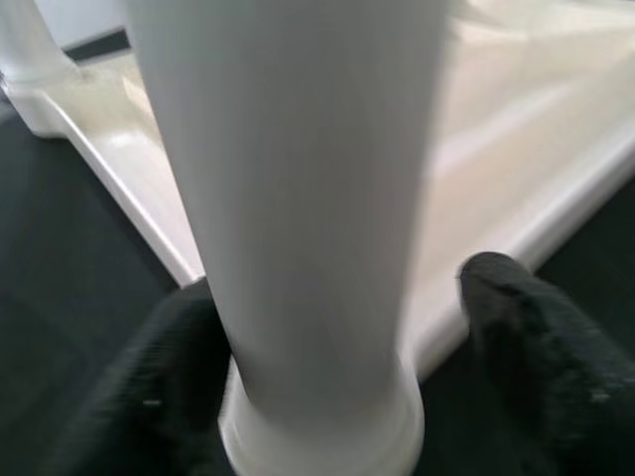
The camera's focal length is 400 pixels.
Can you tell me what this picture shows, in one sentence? A close-up of a smooth white tapered post attached to a white plastic frame on a dark surface, with dark, blurry gripper fingers on either side of the post.
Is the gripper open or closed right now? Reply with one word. Open
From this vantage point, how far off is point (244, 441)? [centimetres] approximately 8.7 cm
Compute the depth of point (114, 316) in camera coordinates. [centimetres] approximately 15.9 cm
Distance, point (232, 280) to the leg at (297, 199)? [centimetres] approximately 1.8 cm
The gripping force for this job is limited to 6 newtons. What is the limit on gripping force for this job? 6 newtons
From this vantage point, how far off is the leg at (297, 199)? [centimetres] approximately 5.1 cm
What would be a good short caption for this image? Dark gripper fingers on either side of a white plastic post.
